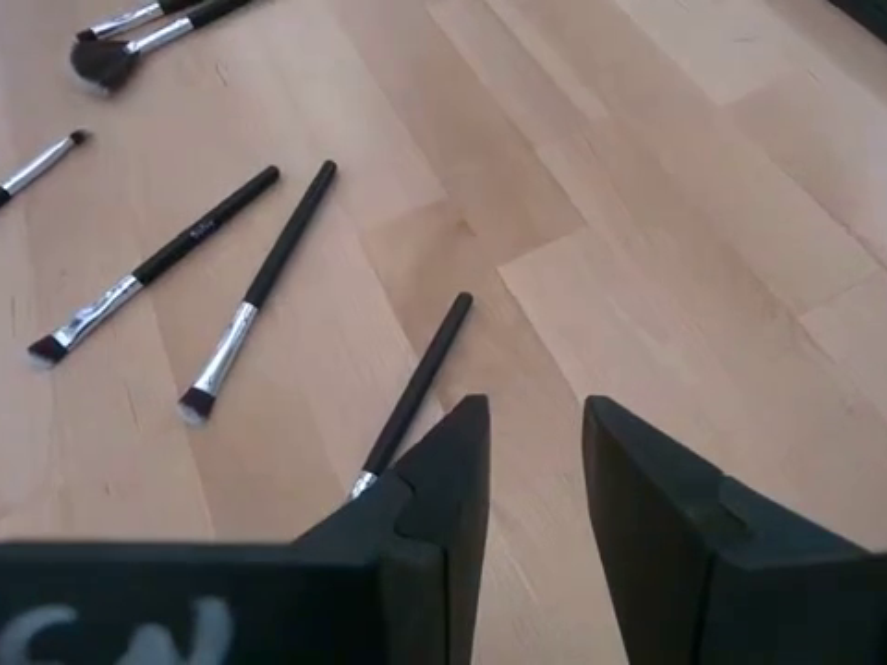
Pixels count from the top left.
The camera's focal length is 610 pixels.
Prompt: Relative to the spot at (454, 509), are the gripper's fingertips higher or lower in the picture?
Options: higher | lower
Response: higher

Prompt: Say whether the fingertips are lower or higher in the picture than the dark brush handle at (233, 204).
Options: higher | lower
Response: lower

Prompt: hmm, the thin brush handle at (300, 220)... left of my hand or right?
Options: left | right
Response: left

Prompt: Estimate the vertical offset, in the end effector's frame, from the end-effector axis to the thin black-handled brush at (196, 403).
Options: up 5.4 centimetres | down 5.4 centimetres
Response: down 5.4 centimetres

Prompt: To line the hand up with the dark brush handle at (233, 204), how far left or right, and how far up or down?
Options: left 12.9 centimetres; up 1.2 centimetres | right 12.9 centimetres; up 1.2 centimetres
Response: left 12.9 centimetres; up 1.2 centimetres

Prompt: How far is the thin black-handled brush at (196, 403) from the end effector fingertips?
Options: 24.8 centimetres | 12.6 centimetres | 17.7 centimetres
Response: 17.7 centimetres

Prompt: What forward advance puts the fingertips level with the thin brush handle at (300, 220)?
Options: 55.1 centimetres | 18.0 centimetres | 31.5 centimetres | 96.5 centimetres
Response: 18.0 centimetres

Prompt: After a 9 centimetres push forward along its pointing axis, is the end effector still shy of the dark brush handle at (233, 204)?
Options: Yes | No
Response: Yes

